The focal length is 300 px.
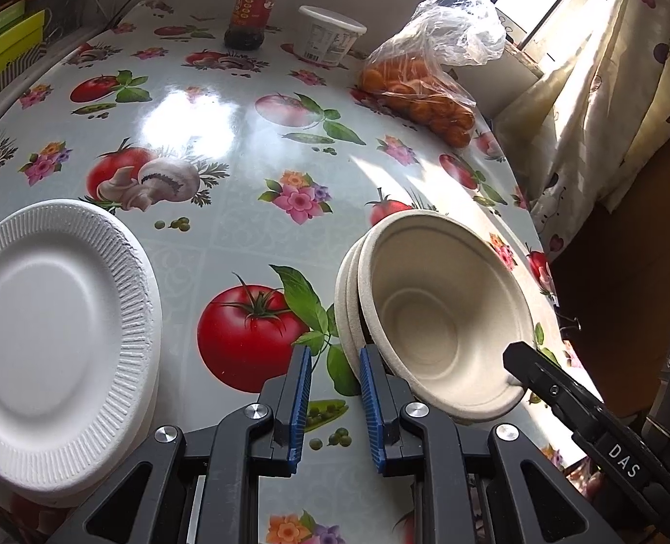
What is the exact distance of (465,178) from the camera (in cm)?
37.9

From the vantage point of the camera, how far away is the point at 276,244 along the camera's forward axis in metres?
0.21

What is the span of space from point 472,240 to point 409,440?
15.9 cm

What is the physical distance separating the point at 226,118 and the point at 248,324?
0.21 meters

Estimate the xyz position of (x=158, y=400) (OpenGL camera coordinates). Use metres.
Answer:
(-0.096, -0.069, -0.130)

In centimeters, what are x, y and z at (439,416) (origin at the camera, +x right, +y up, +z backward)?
(3.0, -4.1, -7.4)

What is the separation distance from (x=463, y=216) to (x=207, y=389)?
0.31m

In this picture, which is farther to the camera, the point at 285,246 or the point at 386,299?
the point at 285,246

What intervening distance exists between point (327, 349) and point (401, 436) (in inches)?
4.51

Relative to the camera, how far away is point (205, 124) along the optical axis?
0.798ft

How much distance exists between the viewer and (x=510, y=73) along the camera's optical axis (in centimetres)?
52.8

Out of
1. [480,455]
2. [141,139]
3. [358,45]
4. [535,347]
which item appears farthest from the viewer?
[358,45]

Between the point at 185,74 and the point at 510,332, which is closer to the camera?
the point at 510,332

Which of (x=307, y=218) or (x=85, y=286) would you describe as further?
(x=307, y=218)

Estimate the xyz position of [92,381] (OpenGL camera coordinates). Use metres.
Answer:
(-0.123, -0.055, -0.106)

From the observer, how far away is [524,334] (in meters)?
0.17

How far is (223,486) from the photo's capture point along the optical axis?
4.8cm

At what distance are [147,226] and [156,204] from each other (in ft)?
0.07

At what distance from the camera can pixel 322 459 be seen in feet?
0.48

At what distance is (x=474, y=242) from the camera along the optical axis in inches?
7.56

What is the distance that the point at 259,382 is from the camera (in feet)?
0.52

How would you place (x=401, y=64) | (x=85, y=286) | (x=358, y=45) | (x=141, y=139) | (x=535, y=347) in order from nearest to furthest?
(x=85, y=286) < (x=535, y=347) < (x=141, y=139) < (x=401, y=64) < (x=358, y=45)

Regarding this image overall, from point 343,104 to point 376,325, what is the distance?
0.34 m
